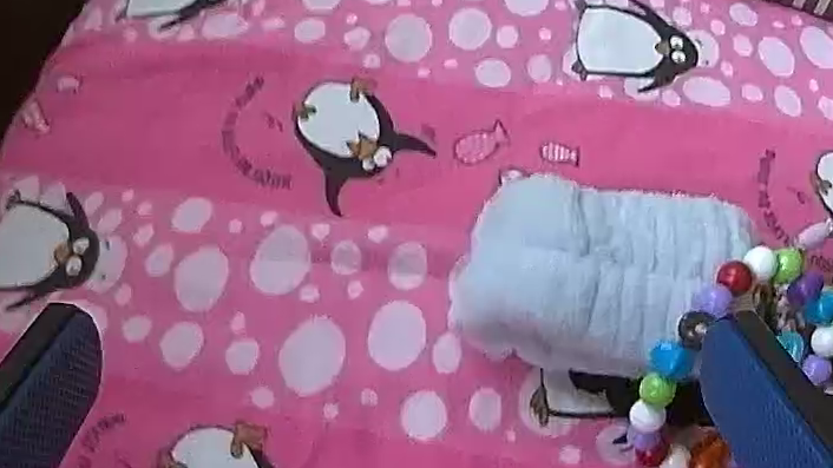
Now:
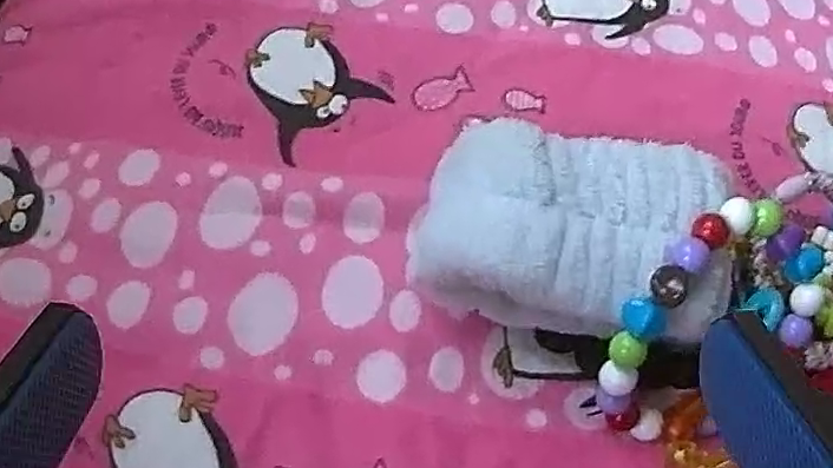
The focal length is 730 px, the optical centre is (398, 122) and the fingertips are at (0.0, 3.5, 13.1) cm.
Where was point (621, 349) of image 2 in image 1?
[650, 389]
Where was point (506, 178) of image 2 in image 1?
[544, 230]
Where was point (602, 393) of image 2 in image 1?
[632, 430]
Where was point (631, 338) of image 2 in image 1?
[660, 379]
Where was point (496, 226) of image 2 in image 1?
[533, 276]
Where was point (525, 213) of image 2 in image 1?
[562, 263]
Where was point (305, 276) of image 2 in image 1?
[352, 320]
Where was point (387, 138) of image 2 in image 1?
[430, 189]
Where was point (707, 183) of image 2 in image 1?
[732, 233]
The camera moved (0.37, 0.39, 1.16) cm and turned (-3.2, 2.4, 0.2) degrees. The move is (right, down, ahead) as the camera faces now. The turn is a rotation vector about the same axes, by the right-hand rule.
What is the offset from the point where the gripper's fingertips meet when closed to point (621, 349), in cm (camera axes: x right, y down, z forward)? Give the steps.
In image 1: (650, 389)
Lens distortion: too large to triangulate
Depth ≈ 15.8 cm
Right of the camera ≈ 5.2 cm
Down from the camera ≈ 5.3 cm
From the fingertips = (right, down, depth) − fingertips = (5.2, 5.3, 15.8) − (0.0, 3.5, 13.1) = (5.2, 1.8, 2.7) cm
If I closed now, would that point be between the fingertips? no
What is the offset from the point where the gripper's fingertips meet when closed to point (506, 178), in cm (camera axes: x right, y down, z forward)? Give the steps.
In image 1: (544, 230)
Lens distortion: too large to triangulate
Depth ≈ 17.2 cm
Right of the camera = (x − centre x) × depth ÷ focal length = (506 − 398) × 17.2 ÷ 730 = 2.5 cm
Down from the camera = (y − centre y) × depth ÷ focal length = (178 − 122) × 17.2 ÷ 730 = 1.3 cm
From the fingertips = (right, down, depth) − fingertips = (2.5, 1.3, 17.2) − (0.0, 3.5, 13.1) = (2.5, -2.2, 4.1) cm
If I closed now, would that point be between the fingertips? no
